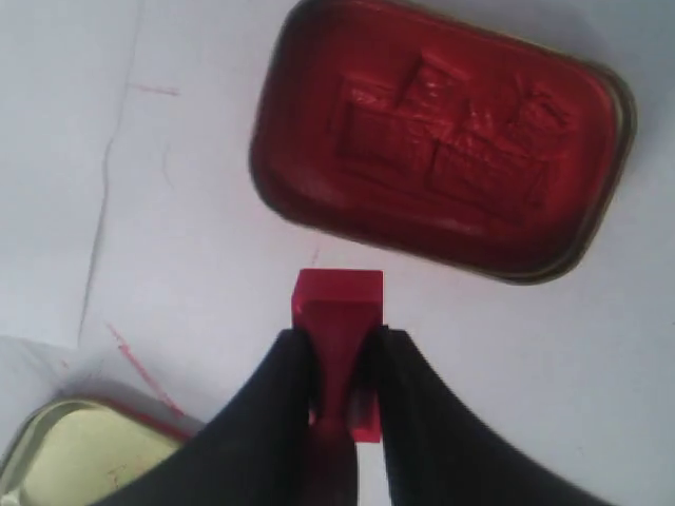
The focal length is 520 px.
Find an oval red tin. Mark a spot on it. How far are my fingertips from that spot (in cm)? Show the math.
Where the fingertips would meet: at (343, 367), depth: about 12.0 cm
Oval red tin: at (425, 134), depth: about 20.1 cm
Forward = object depth - fingertip depth = 20.1 - 12.0 = 8.1 cm
Right of the fingertips: about 3.3 cm
Down from the fingertips: about -6.9 cm
Total distance = sqrt(forward^2 + right^2 + down^2) = sqrt(8.1^2 + 3.3^2 + (-6.9)^2) = 11.1 cm
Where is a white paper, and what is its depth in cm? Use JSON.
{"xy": [66, 52], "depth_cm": 19.5}
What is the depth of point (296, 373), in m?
0.09
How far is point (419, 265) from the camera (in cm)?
21.7
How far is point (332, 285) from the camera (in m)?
0.12
